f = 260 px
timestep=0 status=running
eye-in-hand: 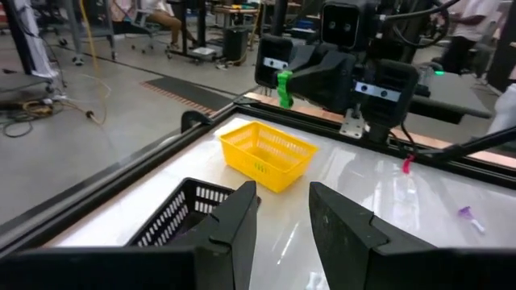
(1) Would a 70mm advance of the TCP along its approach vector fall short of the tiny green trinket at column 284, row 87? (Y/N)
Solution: Y
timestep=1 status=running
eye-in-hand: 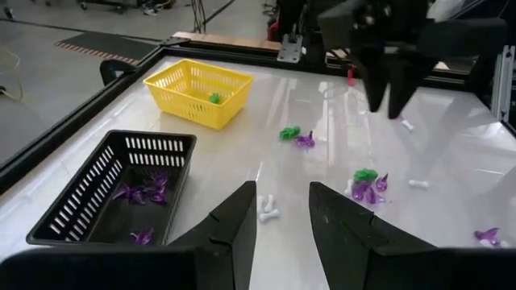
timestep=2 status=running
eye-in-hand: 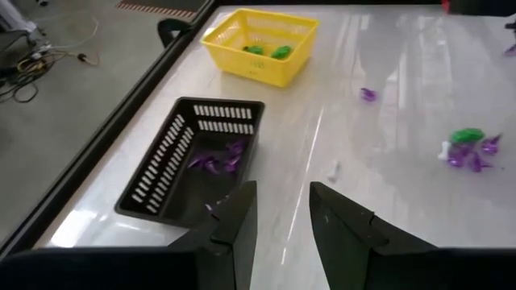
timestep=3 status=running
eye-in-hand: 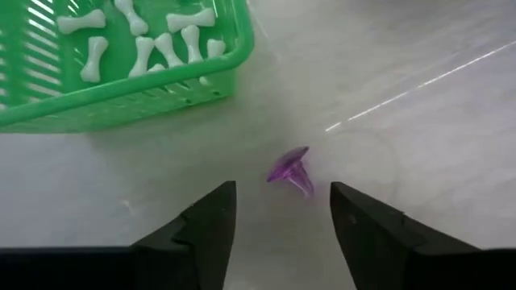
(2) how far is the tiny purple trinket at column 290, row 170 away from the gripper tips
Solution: 18mm
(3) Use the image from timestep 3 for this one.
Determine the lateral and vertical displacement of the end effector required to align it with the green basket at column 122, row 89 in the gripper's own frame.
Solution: Left: 52mm, up: 45mm
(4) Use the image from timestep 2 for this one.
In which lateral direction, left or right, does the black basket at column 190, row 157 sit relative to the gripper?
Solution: Left
